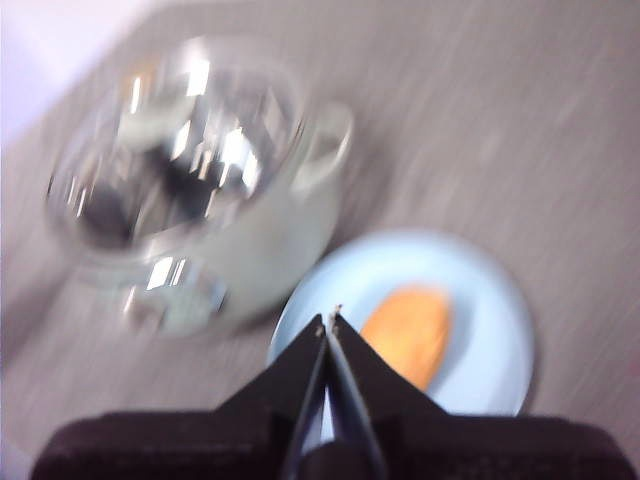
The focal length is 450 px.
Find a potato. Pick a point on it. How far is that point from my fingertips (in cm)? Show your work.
Where the fingertips would meet: at (327, 325), depth ≈ 13.4 cm
Potato: at (411, 330), depth ≈ 31.7 cm
Forward = object depth - fingertip depth = 31.7 - 13.4 = 18.3 cm
Right of the fingertips ≈ 5.9 cm
Down from the fingertips ≈ 3.9 cm
Total distance = √(forward² + right² + down²) = √(18.3² + 5.9² + 3.9²) = 19.6 cm
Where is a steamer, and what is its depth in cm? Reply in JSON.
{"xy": [200, 190], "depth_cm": 49.5}
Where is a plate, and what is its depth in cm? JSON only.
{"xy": [490, 330], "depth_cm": 35.8}
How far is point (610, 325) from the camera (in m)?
0.34
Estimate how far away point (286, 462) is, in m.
0.07
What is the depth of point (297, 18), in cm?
77.3
